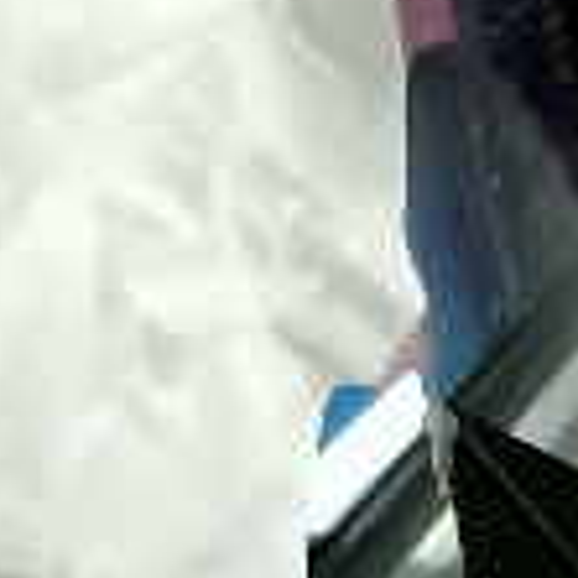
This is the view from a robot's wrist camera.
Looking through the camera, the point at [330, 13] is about 22.0 inches away.
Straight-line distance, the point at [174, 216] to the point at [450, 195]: 9.5 inches.
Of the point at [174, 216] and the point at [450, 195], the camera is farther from the point at [450, 195].
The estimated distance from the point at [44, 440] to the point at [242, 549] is 4.8 inches.
